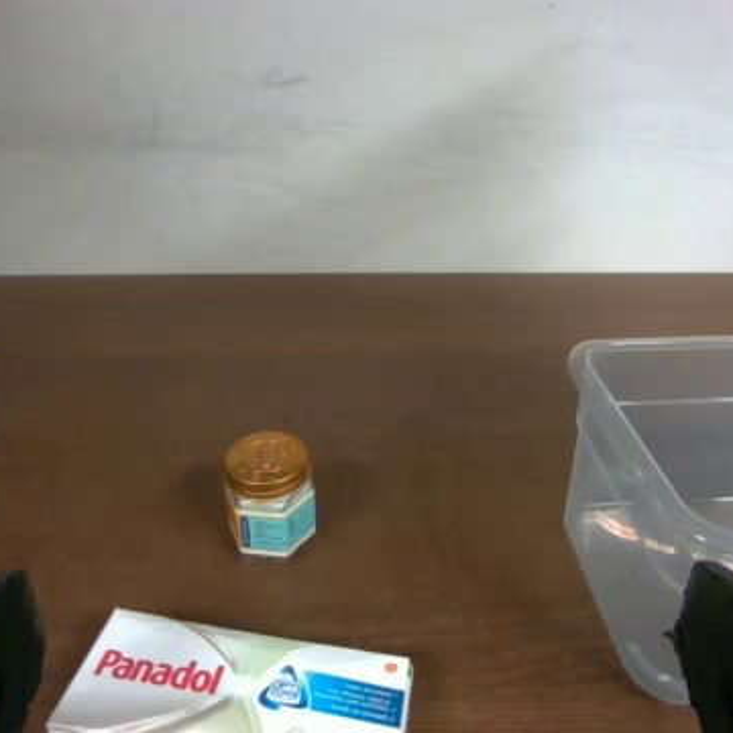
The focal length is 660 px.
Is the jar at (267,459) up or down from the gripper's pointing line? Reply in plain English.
To aim directly at the jar at (267,459), the end effector must shift, in its own frame, down.
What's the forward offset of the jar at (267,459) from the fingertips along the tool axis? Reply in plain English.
7.4 inches from the fingertips.
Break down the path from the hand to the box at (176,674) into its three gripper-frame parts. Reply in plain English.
Approximately 2.7 inches left, 5.2 inches down and 3.7 inches forward.
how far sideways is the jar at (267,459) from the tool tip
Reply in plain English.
For the jar at (267,459): 1.8 inches left.
